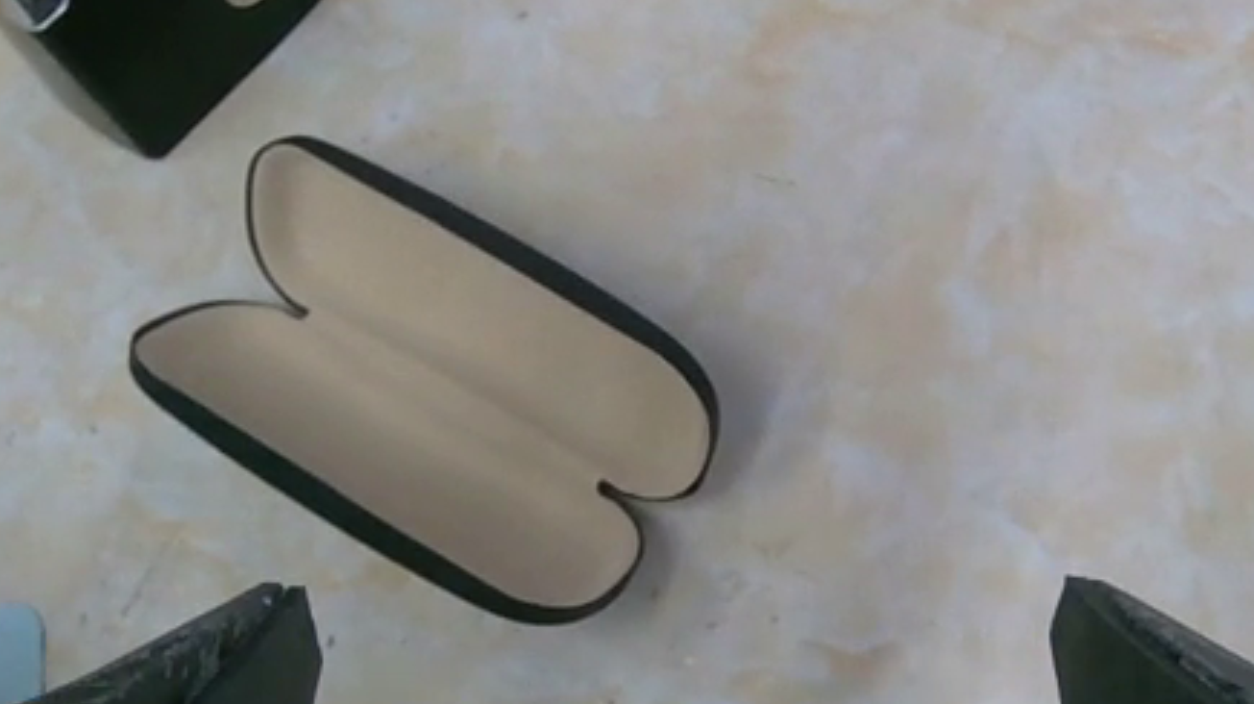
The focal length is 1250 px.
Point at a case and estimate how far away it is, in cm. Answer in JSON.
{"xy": [448, 396], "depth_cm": 38.0}
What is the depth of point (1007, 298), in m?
0.38
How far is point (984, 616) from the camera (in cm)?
35.4
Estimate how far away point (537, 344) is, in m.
0.36
